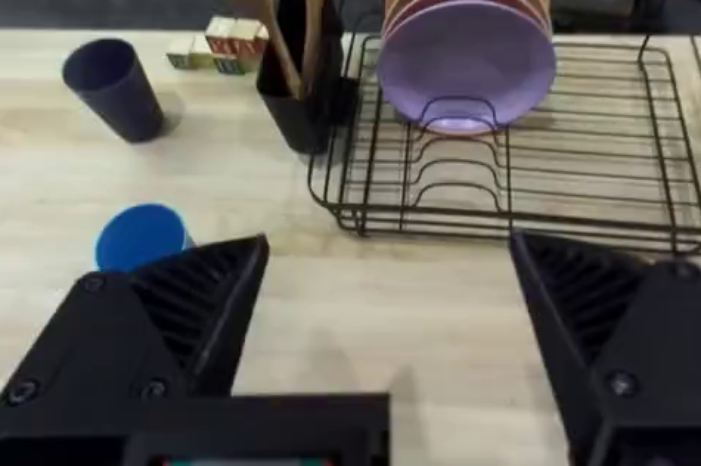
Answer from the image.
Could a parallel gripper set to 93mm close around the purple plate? Nope.
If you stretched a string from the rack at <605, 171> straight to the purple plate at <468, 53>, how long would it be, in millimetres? 199mm.
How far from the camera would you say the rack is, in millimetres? 584mm.
